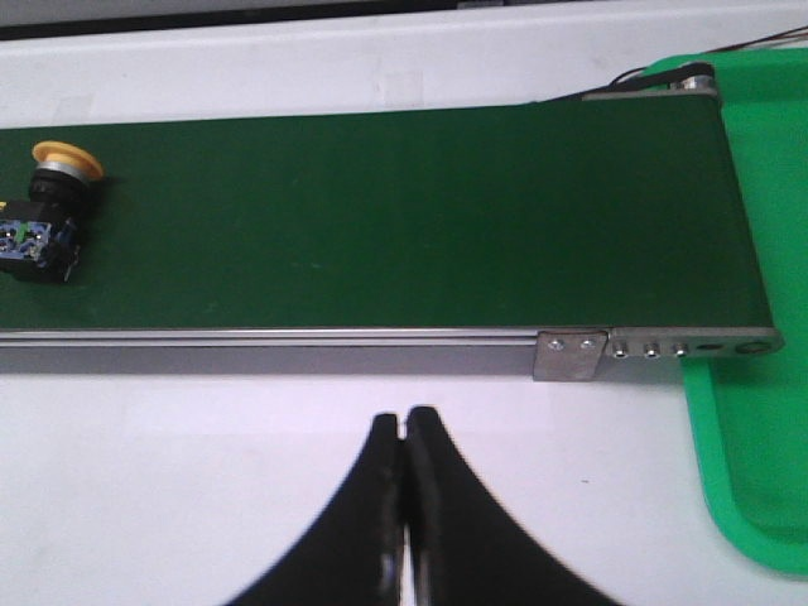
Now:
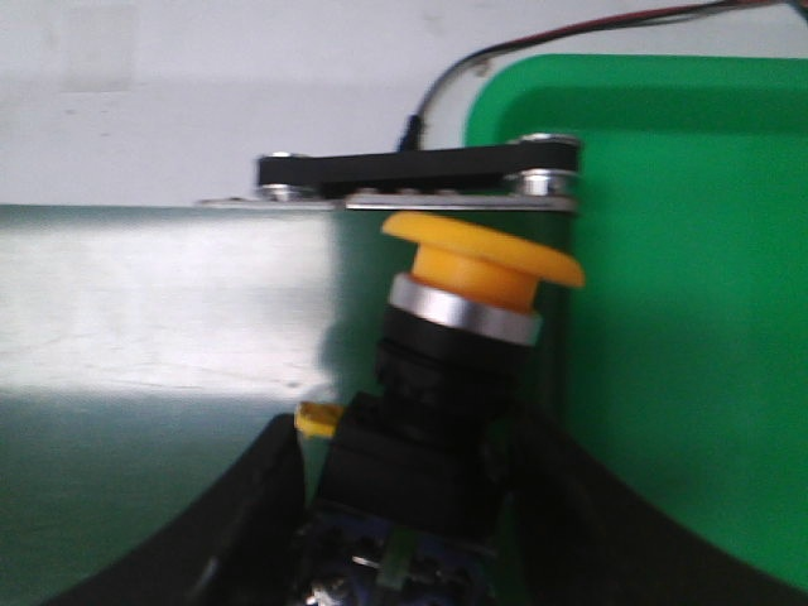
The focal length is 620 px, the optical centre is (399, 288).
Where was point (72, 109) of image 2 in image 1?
hidden
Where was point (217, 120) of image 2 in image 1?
hidden
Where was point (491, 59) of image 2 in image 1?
[640, 71]
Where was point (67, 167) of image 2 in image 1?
hidden
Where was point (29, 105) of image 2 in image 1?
hidden
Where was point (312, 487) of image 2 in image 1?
on the gripper
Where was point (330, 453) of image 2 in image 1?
on the gripper
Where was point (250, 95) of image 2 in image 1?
hidden
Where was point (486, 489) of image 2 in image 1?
on the gripper
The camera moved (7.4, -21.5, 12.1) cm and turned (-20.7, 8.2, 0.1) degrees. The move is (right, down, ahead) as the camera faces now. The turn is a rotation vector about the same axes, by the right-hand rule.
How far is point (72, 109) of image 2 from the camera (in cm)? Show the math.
Same point in image 1: hidden, so can't triangulate
Estimated depth ≈ 28.2 cm
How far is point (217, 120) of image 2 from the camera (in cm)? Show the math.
Same point in image 1: hidden, so can't triangulate
Estimated depth ≈ 28.3 cm
